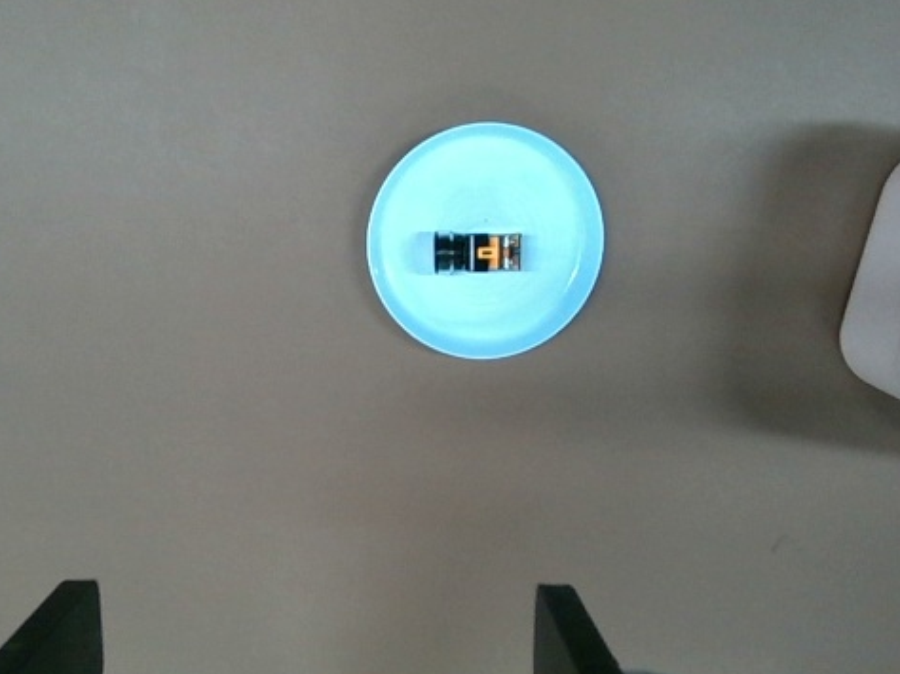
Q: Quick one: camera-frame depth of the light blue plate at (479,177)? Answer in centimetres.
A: 58.4 centimetres
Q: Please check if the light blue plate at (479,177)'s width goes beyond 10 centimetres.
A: yep
